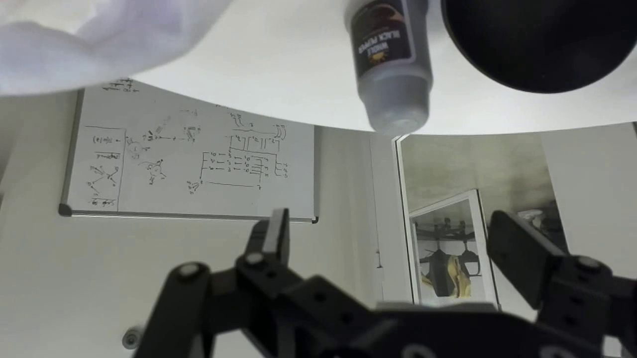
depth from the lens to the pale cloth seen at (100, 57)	10 cm.
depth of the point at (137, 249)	125 cm.
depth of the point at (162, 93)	143 cm.
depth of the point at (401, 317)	9 cm.
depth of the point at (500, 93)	30 cm.
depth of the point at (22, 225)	117 cm.
